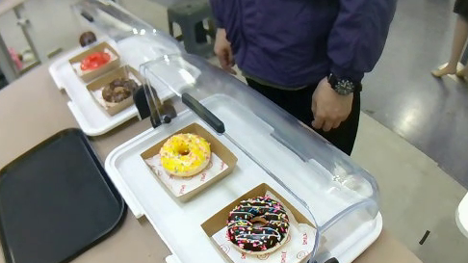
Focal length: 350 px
Operator: Not the length, the width: how wide is the yellow donut?
Robot: I'd put it at 3.6in.
Operator: Give the depth of the yellow donut relative to the camera.
Robot: It's roughly 25.3in from the lens.
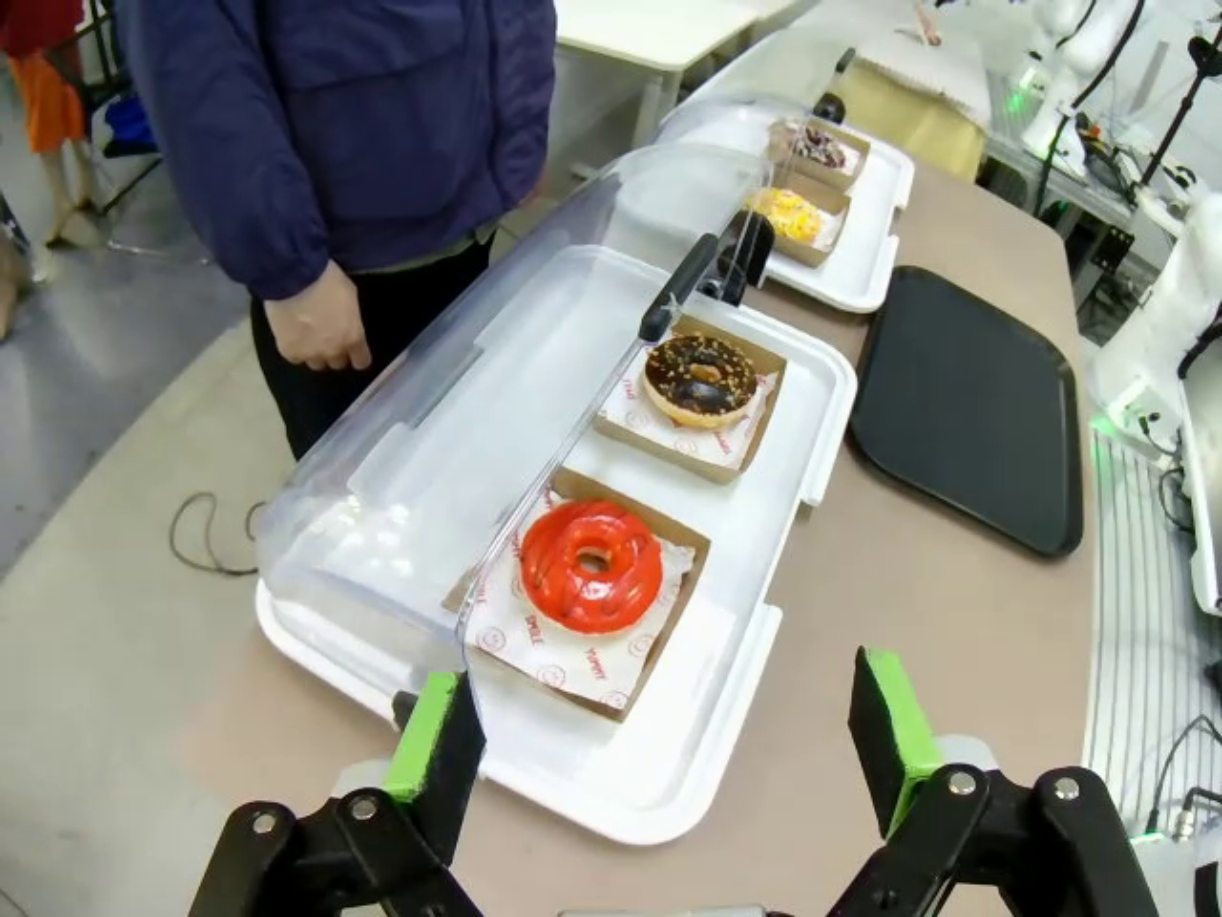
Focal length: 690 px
Operator: Not the length, the width: how wide is the donut located at x=592, y=558?
Robot: I'd put it at 3.5in.
Operator: Give the depth of the white tray located at x=638, y=778 relative to the camera.
Robot: It's roughly 15.2in from the lens.
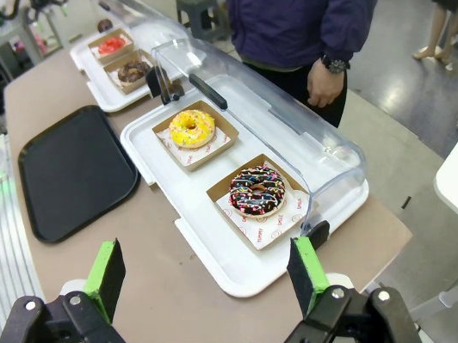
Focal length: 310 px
Operator: Give the depth of the yellow donut relative to the camera.
Robot: It's roughly 25.3in from the lens.
